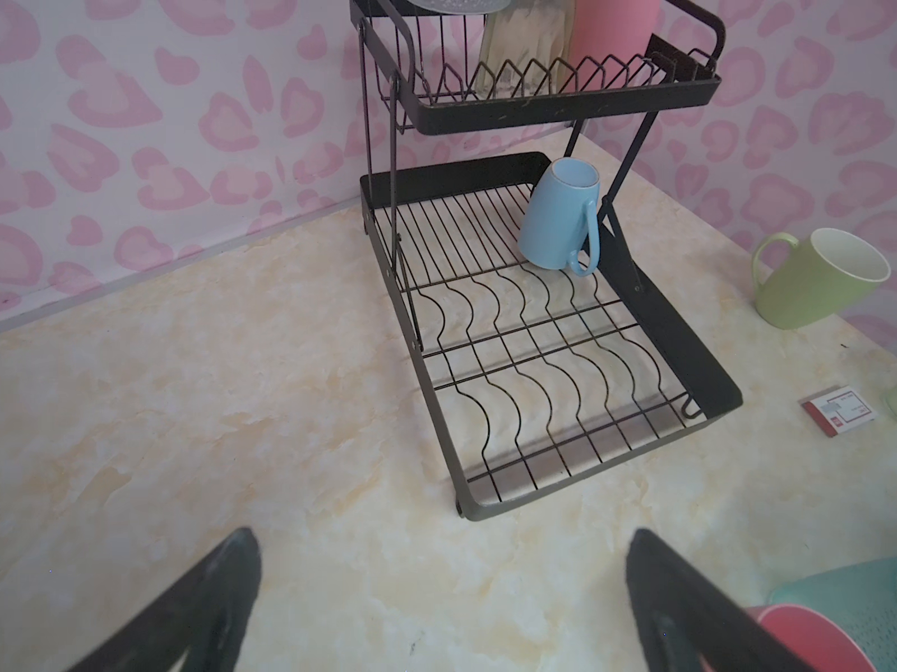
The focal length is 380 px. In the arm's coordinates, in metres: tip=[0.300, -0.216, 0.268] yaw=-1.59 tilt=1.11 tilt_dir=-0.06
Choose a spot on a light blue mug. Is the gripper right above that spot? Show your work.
Light blue mug: pixel (559, 222)
Going straight down, the gripper lands at: (411, 608)
Offset right in the picture ~ 0.154 m
Offset up in the picture ~ 0.347 m
Picture right, in the arm's axes = (cos(yaw), sin(yaw)) = (cos(-1.59), sin(-1.59)) = (-0.019, -1.000)
Picture up, in the arm's axes = (-sin(yaw), cos(yaw)) = (1.000, -0.019)
Move = offset right * picture right + offset up * picture up = 0.154 * (-0.019, -1.000) + 0.347 * (1.000, -0.019) = (0.344, -0.161) m
Goal = tip + move = (0.300, -0.216) + (0.344, -0.161) = (0.644, -0.377) m
Length of the move = sqrt(0.344**2 + (-0.161)**2) = 0.380 m
Lined up (within 0.02 m)? 0.380 >= 0.02, so no
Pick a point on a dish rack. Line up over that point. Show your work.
Dish rack: pixel (567, 372)
Going straight down, the gripper lands at: (411, 608)
Offset right in the picture ~ 0.160 m
Offset up in the picture ~ 0.200 m
Picture right, in the arm's axes = (cos(yaw), sin(yaw)) = (cos(-1.59), sin(-1.59)) = (-0.019, -1.000)
Picture up, in the arm's axes = (-sin(yaw), cos(yaw)) = (1.000, -0.019)
Move = offset right * picture right + offset up * picture up = 0.160 * (-0.019, -1.000) + 0.200 * (1.000, -0.019) = (0.197, -0.164) m
Goal = tip + move = (0.300, -0.216) + (0.197, -0.164) = (0.497, -0.380) m
Length of the move = sqrt(0.197**2 + (-0.164)**2) = 0.256 m
Lined up before the move (within 0.02 m)? 0.256 >= 0.02, so no
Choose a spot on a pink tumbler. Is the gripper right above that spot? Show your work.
Pink tumbler: pixel (611, 24)
Going straight down, the gripper lands at: (411, 608)
Offset right in the picture ~ 0.144 m
Offset up in the picture ~ 0.369 m
Picture right, in the arm's axes = (cos(yaw), sin(yaw)) = (cos(-1.59), sin(-1.59)) = (-0.019, -1.000)
Picture up, in the arm's axes = (-sin(yaw), cos(yaw)) = (1.000, -0.019)
Move = offset right * picture right + offset up * picture up = 0.144 * (-0.019, -1.000) + 0.369 * (1.000, -0.019) = (0.366, -0.151) m
Goal = tip + move = (0.300, -0.216) + (0.366, -0.151) = (0.666, -0.367) m
Length of the move = sqrt(0.366**2 + (-0.151)**2) = 0.396 m
Lined up (within 0.02 m)? 0.396 >= 0.02, so no
